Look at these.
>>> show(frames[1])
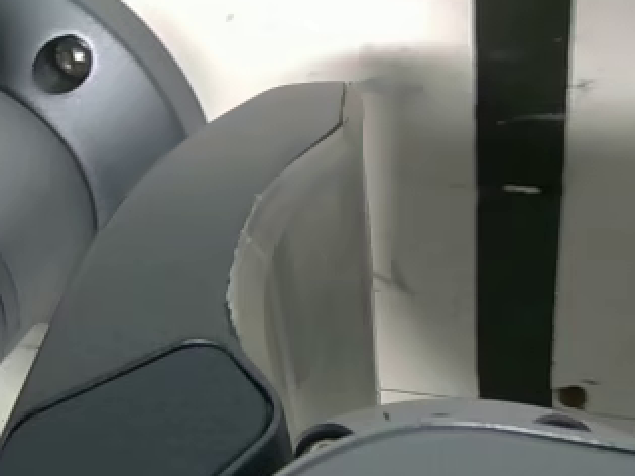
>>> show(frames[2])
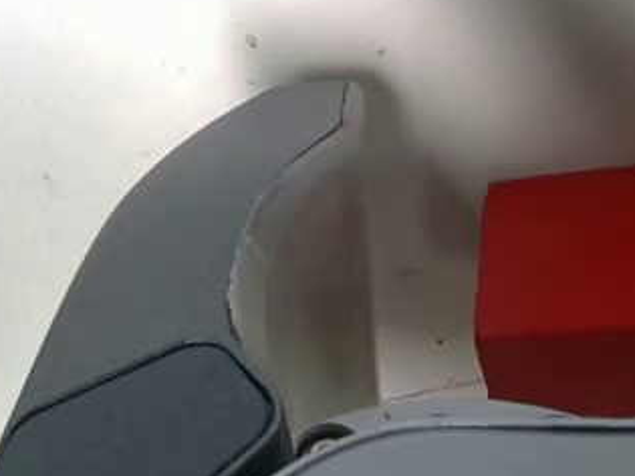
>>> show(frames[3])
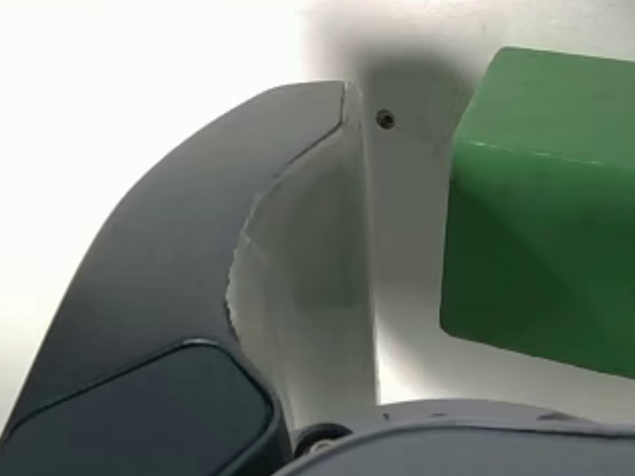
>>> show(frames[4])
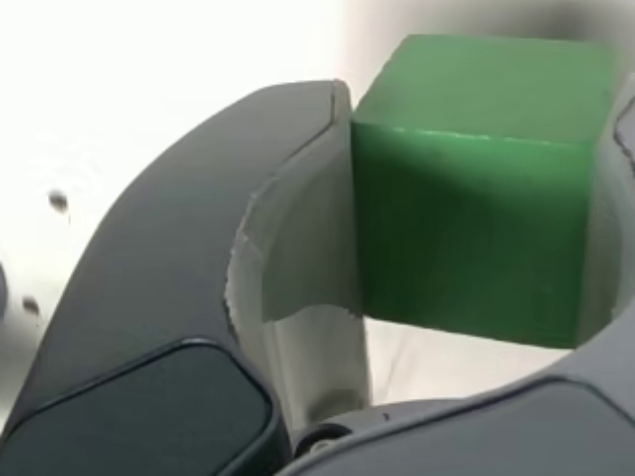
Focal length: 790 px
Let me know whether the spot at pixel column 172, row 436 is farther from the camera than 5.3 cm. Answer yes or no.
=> Yes
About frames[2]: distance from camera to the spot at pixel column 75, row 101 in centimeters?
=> 16.1 cm
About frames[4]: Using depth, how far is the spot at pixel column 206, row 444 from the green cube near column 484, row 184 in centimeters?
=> 5.9 cm
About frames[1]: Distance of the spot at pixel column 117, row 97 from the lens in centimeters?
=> 17.6 cm
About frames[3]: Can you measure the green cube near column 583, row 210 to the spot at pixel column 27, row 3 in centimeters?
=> 14.1 cm
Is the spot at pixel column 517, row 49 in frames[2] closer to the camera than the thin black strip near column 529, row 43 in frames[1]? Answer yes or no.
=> Yes
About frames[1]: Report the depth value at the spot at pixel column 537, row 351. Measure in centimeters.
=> 20.5 cm
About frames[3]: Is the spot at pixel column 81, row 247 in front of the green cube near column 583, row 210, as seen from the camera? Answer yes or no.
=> No
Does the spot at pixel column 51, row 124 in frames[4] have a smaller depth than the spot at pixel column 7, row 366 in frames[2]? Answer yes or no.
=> No
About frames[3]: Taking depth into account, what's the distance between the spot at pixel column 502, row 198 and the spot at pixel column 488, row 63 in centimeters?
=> 4.1 cm
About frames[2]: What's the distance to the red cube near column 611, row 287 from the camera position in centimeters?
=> 11.8 cm
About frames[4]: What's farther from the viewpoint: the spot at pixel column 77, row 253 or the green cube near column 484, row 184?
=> The spot at pixel column 77, row 253
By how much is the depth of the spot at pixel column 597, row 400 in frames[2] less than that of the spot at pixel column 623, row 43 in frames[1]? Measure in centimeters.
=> 3.3 cm
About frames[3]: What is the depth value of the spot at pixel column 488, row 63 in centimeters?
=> 15.2 cm
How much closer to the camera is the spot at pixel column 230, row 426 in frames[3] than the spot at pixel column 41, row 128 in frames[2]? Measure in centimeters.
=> 9.8 cm
